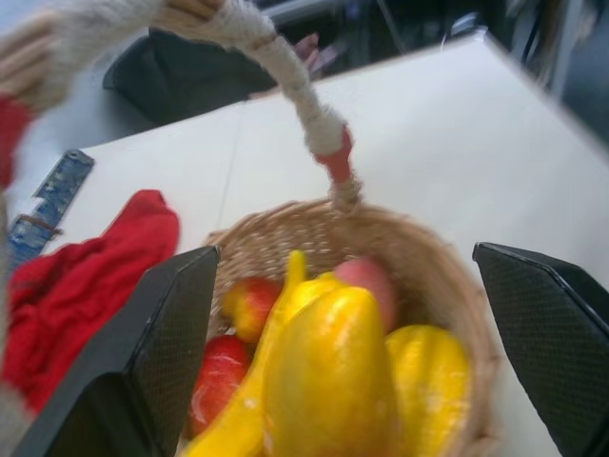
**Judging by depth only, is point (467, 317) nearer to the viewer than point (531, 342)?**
no

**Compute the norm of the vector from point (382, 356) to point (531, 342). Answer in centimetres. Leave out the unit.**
7.5

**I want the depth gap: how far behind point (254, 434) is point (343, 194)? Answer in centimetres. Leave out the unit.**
5.7

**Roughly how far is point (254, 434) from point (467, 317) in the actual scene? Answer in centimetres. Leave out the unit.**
12.3

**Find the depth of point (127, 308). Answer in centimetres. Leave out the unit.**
6.7

